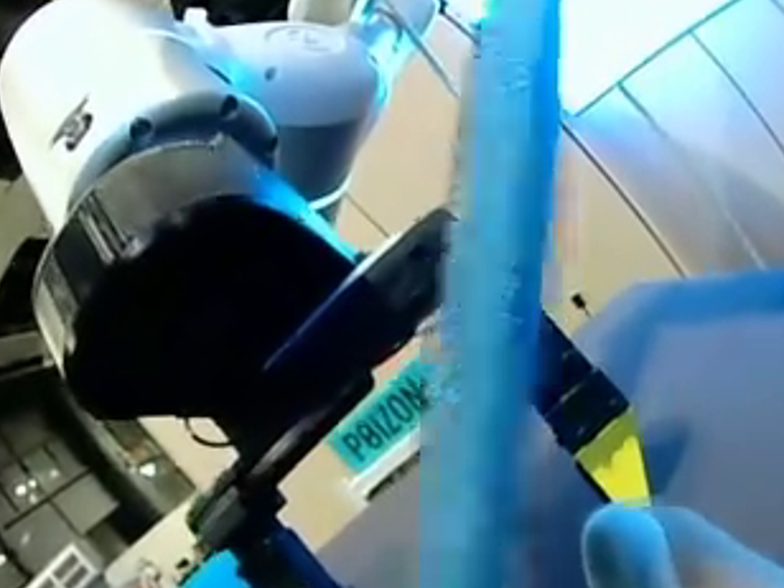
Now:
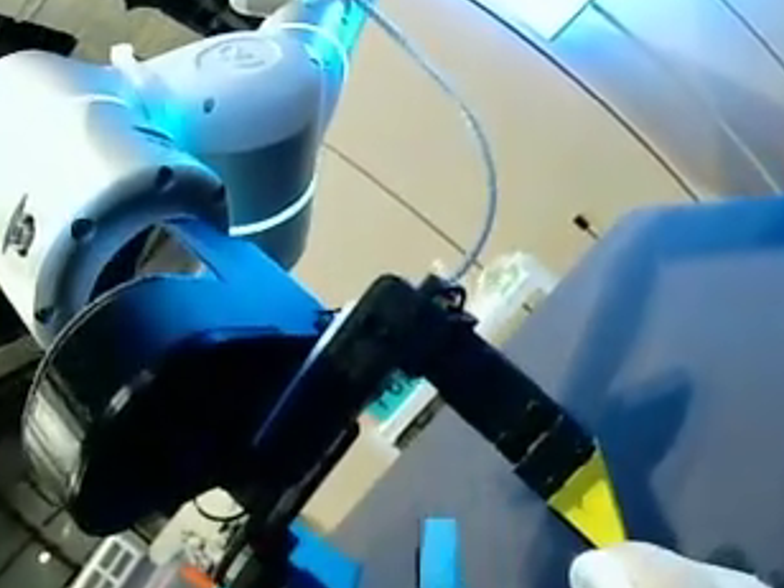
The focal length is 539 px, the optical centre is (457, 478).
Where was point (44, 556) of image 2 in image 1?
[0, 558]
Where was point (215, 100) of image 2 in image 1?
[277, 70]
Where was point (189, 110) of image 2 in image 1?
[251, 75]
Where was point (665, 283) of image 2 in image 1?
[673, 338]
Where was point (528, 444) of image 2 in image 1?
[560, 394]
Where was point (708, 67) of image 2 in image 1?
[722, 160]
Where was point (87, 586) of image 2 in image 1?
out of view
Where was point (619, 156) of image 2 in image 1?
[625, 240]
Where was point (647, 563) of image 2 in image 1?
moved
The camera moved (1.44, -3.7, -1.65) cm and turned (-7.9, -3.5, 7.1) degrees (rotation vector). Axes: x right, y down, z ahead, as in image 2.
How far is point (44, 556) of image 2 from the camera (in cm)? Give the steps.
In image 1: (0, 558)
Lens distortion: too large to triangulate
Depth by eye ≈ 563.8 cm
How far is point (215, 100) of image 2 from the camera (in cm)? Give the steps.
In image 1: (277, 70)
Lens distortion: too large to triangulate
Depth by eye ≈ 19.5 cm
